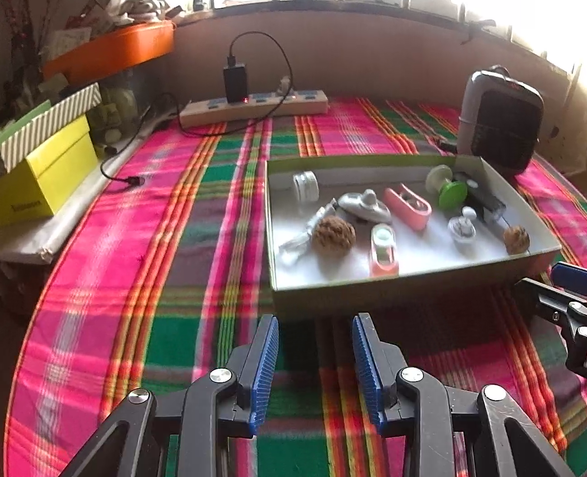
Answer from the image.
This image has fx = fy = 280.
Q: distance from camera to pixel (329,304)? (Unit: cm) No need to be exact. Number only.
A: 16
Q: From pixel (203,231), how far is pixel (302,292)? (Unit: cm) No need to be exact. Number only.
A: 13
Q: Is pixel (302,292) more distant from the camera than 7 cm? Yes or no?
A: Yes.
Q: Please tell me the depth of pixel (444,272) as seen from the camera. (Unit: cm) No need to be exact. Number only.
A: 15
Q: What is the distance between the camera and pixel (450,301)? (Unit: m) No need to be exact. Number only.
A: 0.17
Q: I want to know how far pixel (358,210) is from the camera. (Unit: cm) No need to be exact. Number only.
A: 21
